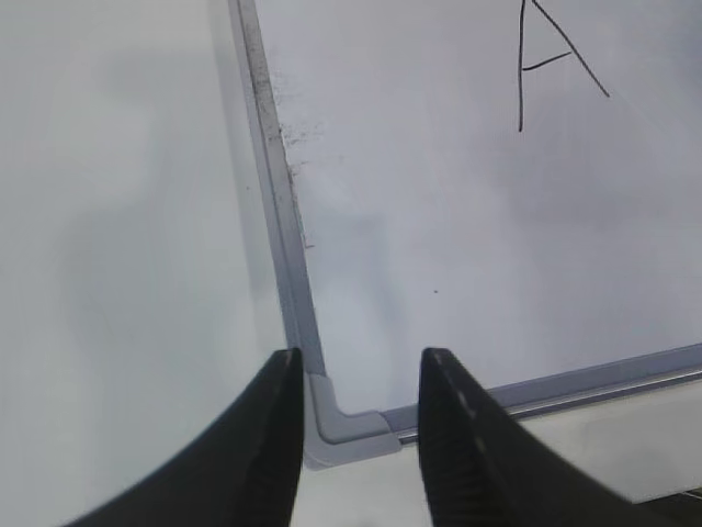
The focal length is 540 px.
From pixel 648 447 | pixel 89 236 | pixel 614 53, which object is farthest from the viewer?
pixel 614 53

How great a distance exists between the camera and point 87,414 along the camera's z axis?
0.877 ft

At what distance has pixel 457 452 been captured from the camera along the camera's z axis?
0.085m

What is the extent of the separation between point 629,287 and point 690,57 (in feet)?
0.538

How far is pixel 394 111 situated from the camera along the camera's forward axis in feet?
1.077

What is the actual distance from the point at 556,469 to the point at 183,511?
4.8 centimetres

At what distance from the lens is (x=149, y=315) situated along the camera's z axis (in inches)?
11.22

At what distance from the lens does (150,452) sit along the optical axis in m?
0.261

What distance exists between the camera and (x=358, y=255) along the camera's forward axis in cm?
29.5

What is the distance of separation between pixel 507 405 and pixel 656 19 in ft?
0.885

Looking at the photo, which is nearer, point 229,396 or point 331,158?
point 229,396

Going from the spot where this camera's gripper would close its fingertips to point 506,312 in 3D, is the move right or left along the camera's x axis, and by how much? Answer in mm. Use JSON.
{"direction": "right", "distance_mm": 78}

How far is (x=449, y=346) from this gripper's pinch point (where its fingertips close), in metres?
0.164

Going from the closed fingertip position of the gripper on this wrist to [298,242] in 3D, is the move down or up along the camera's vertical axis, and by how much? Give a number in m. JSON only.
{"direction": "up", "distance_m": 0.037}

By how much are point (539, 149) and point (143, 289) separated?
0.777 ft

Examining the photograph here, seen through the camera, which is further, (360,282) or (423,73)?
(423,73)

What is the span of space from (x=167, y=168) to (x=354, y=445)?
0.187 m

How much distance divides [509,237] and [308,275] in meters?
0.112

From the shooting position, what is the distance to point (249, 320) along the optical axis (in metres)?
0.284

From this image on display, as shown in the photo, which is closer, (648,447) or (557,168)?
(648,447)

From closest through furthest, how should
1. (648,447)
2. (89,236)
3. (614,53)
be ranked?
(648,447)
(89,236)
(614,53)

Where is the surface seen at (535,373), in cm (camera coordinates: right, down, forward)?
(9.2, 6.4, 27.1)

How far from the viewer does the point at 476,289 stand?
287mm

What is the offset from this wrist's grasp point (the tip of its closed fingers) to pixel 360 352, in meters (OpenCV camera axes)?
(0.002, 0.019, 0.155)

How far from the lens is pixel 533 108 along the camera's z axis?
0.328 meters

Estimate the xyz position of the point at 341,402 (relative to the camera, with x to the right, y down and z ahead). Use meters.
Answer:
(-0.005, 0.077, 0.266)

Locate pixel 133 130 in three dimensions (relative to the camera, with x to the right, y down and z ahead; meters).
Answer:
(-0.131, -0.069, 0.326)
